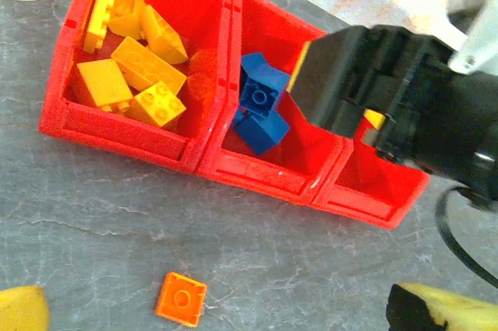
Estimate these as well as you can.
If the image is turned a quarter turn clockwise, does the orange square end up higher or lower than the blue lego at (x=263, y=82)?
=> higher
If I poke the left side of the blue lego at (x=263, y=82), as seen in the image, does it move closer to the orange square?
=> no
